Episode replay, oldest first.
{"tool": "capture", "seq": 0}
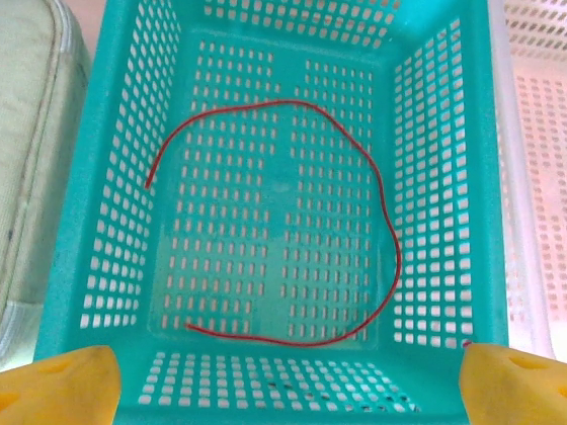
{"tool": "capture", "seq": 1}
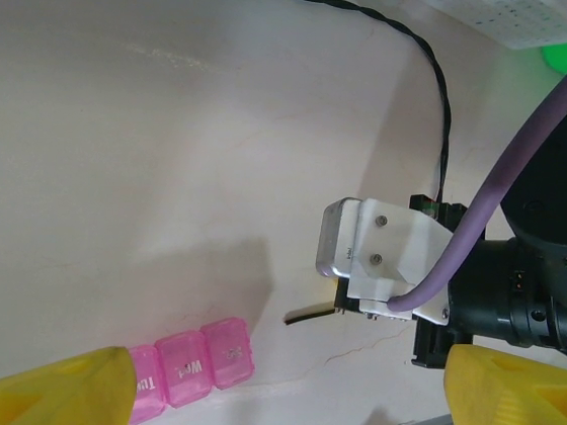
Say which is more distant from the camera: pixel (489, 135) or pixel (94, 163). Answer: pixel (489, 135)
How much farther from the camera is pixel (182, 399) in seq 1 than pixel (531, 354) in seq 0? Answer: 0.145 meters
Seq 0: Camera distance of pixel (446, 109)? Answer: 0.309 meters
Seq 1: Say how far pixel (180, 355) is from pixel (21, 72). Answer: 0.184 meters
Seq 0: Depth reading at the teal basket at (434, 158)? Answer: 0.311 meters
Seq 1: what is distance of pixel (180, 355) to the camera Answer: 0.233 meters
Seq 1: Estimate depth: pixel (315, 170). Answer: 0.314 meters
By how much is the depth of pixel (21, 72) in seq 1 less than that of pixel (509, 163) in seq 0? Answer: 0.053 meters
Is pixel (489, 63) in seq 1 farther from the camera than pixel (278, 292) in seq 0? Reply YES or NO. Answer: YES
